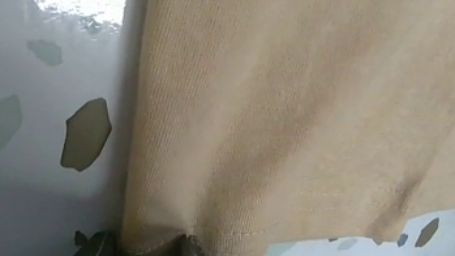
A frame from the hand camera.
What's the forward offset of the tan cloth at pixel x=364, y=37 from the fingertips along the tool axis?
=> 0.042m more.
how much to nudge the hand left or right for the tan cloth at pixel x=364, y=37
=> Should be 0.063m to the right.
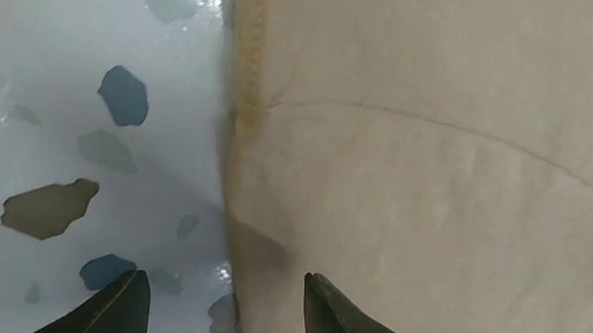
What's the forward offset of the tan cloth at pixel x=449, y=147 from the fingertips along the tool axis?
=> 0.039m more.
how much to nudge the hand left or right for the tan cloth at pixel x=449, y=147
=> Should be 0.071m to the right.
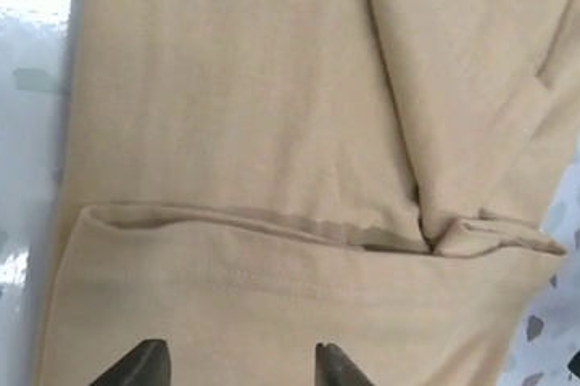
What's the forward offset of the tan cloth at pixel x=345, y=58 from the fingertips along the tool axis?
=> 0.119m more.
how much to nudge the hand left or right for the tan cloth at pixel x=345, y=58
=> Should be 0.034m to the right.
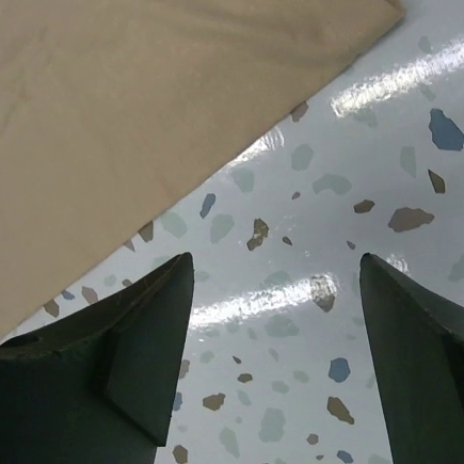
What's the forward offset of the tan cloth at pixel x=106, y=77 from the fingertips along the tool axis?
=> 0.134m more.
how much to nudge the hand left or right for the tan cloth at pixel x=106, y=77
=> Should be 0.099m to the left.
